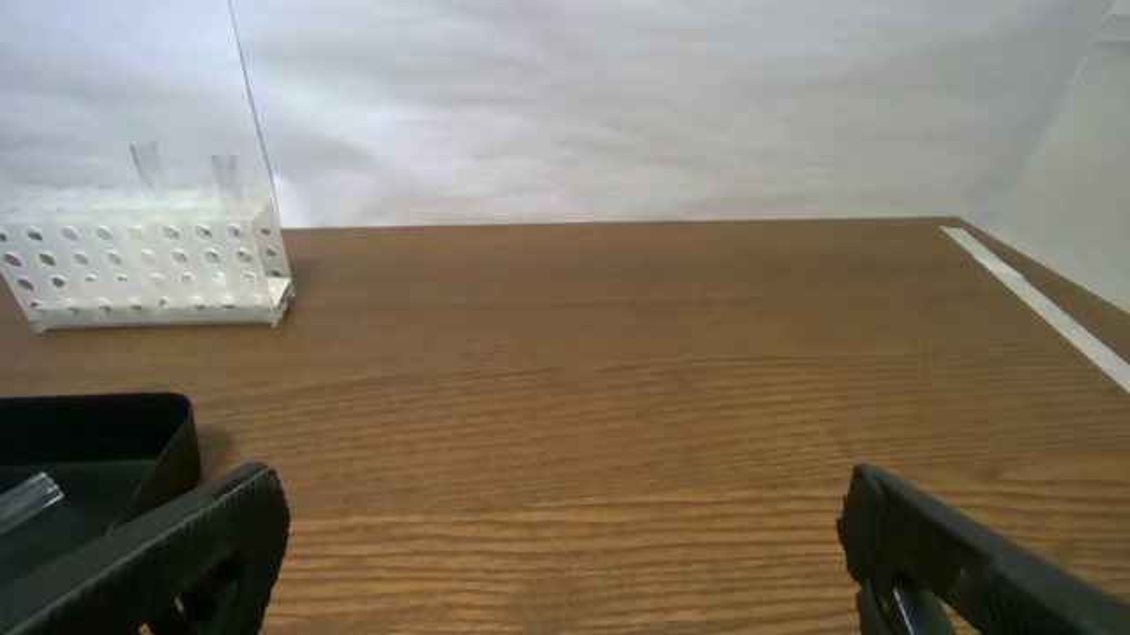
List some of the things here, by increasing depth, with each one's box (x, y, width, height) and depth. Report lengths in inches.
- black plastic bin: [0, 393, 201, 193], 12.7 in
- white perforated rack: [0, 157, 293, 175], 16.3 in
- clear plastic tube: [131, 143, 37, 53], 16.6 in

